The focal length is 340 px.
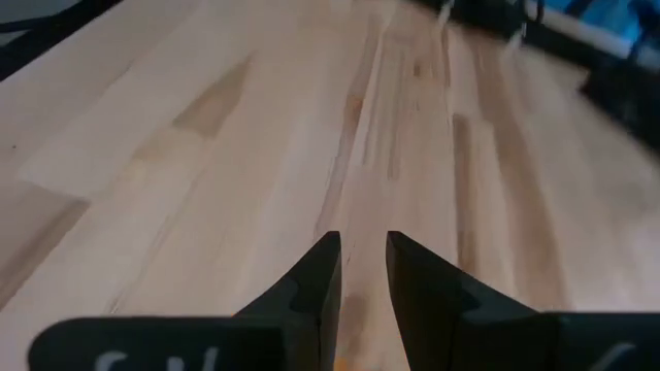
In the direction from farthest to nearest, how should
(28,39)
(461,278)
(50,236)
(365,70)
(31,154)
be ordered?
(365,70), (28,39), (31,154), (50,236), (461,278)

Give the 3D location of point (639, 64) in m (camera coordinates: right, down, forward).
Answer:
(0.370, -0.149, 0.407)

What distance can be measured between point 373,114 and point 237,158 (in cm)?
12.4

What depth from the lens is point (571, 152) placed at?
33.9 centimetres

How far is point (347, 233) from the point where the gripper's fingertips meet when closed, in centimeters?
10.3

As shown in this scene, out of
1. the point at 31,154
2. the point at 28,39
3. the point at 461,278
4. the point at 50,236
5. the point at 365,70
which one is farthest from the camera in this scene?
the point at 365,70

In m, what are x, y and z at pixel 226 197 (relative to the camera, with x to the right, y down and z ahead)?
(-0.068, 0.007, 0.203)

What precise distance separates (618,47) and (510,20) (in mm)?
217

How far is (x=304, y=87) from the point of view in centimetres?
28.3

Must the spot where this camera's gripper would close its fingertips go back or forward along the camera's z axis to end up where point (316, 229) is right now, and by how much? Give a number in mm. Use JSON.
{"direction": "forward", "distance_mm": 98}

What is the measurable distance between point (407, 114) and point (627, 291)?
216 mm

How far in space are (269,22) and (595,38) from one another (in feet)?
1.657

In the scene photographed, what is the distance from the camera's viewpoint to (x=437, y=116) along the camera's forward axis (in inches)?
12.22

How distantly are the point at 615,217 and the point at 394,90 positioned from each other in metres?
0.228

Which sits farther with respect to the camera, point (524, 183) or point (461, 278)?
point (524, 183)

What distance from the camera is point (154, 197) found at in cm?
19.0

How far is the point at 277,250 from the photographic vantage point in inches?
7.56

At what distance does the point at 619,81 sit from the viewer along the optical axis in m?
0.403

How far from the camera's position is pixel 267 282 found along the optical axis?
180 millimetres

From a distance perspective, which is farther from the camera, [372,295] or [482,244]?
[482,244]

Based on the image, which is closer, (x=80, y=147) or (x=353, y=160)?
(x=80, y=147)

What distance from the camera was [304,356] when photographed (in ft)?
0.151

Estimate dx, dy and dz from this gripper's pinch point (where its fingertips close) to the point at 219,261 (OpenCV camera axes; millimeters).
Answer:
(-75, 22, 71)

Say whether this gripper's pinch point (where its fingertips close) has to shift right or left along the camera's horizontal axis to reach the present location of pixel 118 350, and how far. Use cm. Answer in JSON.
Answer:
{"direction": "left", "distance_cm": 3.4}

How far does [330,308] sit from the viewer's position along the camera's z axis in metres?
0.072

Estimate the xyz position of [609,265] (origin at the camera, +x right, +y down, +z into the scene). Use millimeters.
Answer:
(212, 62, 258)

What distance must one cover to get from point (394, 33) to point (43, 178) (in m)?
0.347
